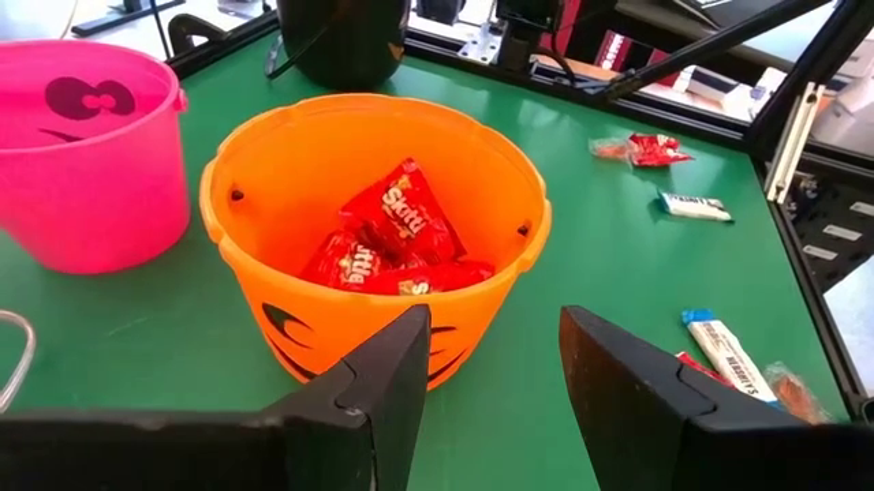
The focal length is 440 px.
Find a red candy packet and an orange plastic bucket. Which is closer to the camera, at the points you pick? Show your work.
Red candy packet: at (396, 217), depth ~ 31.1 cm
Orange plastic bucket: at (310, 150), depth ~ 28.0 cm
Comparison: 28.0 < 31.1
Answer: orange plastic bucket
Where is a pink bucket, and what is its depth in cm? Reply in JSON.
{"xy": [96, 206], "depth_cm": 27.4}
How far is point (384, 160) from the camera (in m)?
0.309
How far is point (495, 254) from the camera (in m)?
0.285
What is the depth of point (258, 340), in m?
0.303
